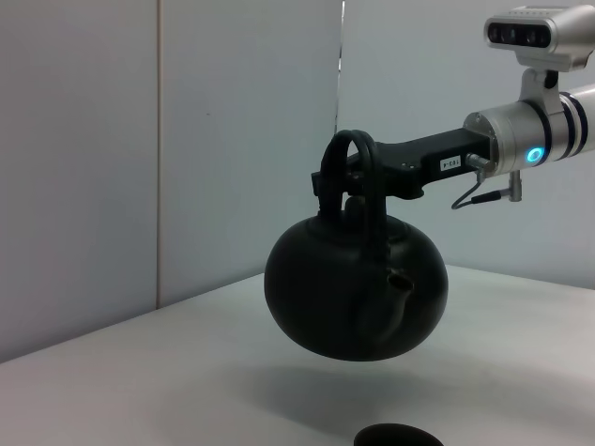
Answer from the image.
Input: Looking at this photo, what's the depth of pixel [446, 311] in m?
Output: 0.642 m.
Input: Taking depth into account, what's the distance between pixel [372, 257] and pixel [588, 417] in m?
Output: 0.219 m.
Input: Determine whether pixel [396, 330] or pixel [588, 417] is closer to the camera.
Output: Pixel [396, 330].
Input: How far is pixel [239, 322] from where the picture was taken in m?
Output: 0.583 m.
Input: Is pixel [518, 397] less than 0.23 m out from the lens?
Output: No.
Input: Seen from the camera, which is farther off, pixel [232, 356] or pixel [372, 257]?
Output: Pixel [232, 356].
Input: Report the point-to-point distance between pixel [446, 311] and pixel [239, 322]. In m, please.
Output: 0.233 m.
